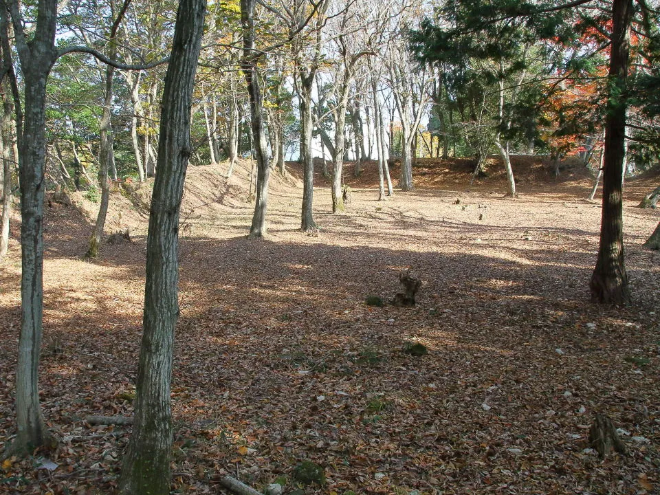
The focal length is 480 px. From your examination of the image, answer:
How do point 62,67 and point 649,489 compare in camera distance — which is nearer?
point 649,489

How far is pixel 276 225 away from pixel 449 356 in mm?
13092

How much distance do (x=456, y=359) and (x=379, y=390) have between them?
150cm

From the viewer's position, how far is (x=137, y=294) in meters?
9.86

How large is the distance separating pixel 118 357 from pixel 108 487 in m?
3.17

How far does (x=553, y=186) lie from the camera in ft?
108

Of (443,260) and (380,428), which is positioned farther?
(443,260)

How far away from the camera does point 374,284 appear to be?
1064 centimetres

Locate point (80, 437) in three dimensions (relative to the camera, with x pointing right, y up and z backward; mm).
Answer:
(-2224, -1692, -4305)

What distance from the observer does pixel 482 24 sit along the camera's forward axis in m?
8.45

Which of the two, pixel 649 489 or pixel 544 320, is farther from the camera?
pixel 544 320

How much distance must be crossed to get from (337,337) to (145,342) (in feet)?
14.8

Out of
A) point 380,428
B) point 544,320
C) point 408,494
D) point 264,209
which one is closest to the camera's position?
point 408,494

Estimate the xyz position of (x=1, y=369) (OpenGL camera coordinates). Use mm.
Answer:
(-3969, -1476, -5848)

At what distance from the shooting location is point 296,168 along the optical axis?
162 feet

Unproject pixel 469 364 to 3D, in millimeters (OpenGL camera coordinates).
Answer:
(1900, -1600, -6602)

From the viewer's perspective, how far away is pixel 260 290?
33.8 ft

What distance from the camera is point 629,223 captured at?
18781 mm

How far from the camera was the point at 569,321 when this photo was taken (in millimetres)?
8141

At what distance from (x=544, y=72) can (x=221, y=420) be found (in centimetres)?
766

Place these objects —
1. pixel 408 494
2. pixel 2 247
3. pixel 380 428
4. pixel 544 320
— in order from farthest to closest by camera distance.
1. pixel 2 247
2. pixel 544 320
3. pixel 380 428
4. pixel 408 494

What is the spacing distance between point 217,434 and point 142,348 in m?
1.72

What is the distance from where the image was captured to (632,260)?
12203 mm
